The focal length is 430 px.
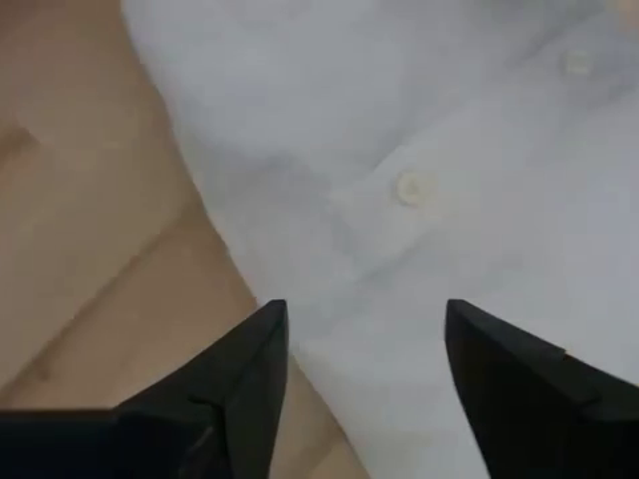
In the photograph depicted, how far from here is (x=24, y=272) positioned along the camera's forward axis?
205 mm

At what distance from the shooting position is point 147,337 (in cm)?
21.3

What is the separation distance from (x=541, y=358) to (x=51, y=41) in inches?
9.80

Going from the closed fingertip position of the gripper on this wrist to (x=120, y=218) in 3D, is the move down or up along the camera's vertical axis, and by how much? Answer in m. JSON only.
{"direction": "up", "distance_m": 0.030}

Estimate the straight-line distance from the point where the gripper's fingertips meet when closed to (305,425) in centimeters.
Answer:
14.1

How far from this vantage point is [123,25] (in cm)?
21.9

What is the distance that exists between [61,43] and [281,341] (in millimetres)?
207

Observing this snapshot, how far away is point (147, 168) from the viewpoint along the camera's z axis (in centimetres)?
21.8

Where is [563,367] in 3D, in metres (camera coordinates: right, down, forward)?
(0.040, 0.021, 0.068)

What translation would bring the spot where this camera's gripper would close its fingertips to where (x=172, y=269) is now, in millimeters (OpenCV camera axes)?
(-87, -5, 108)

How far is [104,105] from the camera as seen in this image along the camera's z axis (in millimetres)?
216

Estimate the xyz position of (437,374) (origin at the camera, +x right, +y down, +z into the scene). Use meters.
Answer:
(0.052, 0.059, 0.186)

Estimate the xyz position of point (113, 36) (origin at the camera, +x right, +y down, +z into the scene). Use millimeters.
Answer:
(-103, -102, 219)

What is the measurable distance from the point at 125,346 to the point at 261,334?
0.518ft

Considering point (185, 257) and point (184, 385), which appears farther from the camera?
point (185, 257)

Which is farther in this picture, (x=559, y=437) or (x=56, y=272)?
(x=56, y=272)

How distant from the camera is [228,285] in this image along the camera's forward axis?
22.2 centimetres

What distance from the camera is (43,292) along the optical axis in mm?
206

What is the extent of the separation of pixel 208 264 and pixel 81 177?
73 mm

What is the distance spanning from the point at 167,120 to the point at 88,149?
0.040 m

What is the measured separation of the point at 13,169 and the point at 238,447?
20.4cm

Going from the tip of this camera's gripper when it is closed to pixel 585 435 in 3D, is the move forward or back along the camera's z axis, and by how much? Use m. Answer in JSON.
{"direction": "back", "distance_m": 0.055}

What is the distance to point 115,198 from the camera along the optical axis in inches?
8.44

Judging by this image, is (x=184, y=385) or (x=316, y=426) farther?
(x=316, y=426)

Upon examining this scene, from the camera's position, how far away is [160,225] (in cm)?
21.7
